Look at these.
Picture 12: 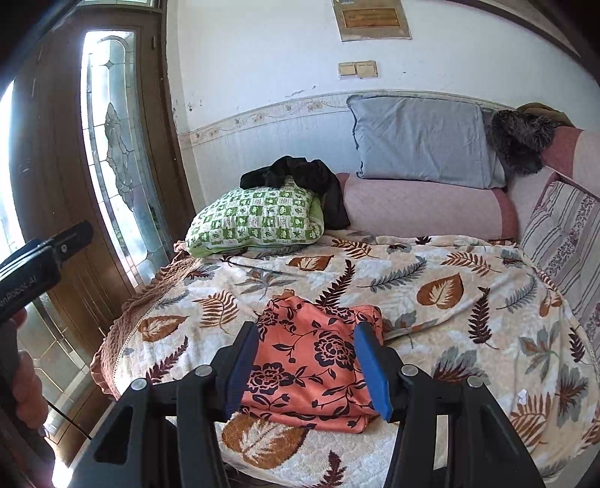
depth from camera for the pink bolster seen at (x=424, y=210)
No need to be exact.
~72 centimeters

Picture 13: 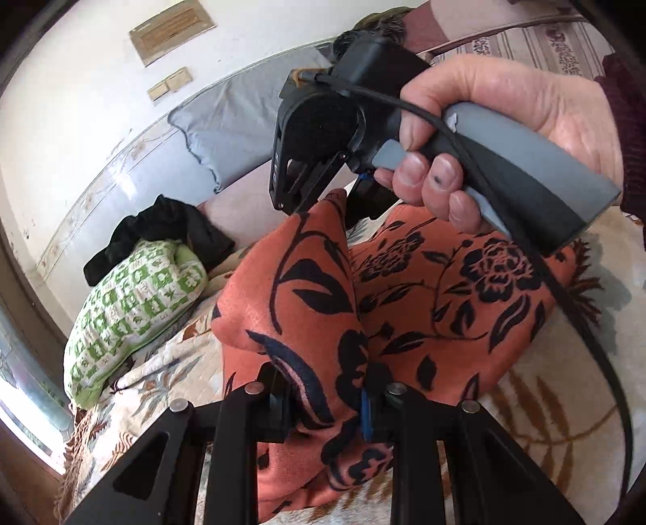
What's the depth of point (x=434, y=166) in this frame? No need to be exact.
~8 centimeters

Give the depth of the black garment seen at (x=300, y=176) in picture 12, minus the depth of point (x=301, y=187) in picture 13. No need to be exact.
67 centimeters

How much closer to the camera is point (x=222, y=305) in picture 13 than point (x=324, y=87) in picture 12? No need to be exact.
73 centimeters

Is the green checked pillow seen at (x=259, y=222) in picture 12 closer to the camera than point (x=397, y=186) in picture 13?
no

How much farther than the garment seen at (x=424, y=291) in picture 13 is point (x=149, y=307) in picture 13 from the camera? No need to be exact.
~23 centimeters

